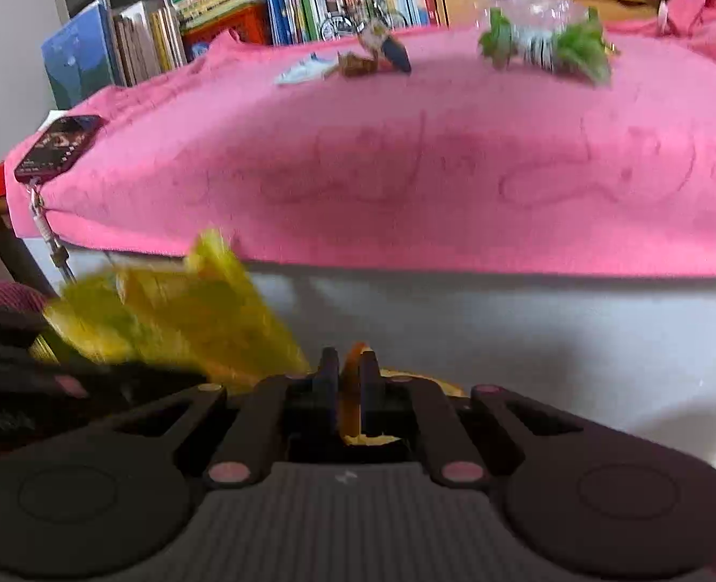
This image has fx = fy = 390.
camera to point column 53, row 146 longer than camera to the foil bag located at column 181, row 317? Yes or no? yes
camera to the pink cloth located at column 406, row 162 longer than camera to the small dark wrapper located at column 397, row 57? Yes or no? no
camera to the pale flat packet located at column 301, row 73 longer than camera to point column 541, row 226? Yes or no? yes
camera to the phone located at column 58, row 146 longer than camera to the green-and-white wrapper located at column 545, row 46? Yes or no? yes
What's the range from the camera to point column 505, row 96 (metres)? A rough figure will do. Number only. 0.21
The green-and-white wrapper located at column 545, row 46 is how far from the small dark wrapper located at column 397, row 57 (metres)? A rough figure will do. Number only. 0.13
